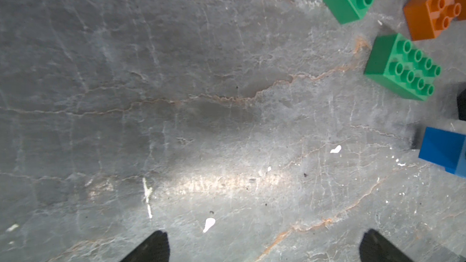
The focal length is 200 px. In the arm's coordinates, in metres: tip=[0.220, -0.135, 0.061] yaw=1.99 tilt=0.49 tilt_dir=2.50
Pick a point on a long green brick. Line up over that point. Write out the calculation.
Long green brick: pixel (400, 68)
Going straight down, the gripper lands at: (230, 182)
Gap right in the image ≈ 0.131 m
Gap up in the image ≈ 0.072 m
Image right, in the arm's axes = (cos(yaw), sin(yaw)) = (cos(1.99), sin(1.99)) = (-0.407, 0.913)
Image up, in the arm's axes = (-sin(yaw), cos(yaw)) = (-0.913, -0.407)
Move = gap right × image right + gap up × image up = 0.131 × (-0.407, 0.913) + 0.072 × (-0.913, -0.407) = (-0.119, 0.090) m
Goal = tip + move = (0.220, -0.135) + (-0.119, 0.090) = (0.101, -0.045) m
Length of the move = √((-0.119)² + 0.090²) = 0.149 m
Already lined up (within 0.02 m)? 0.149 ≥ 0.02, so no
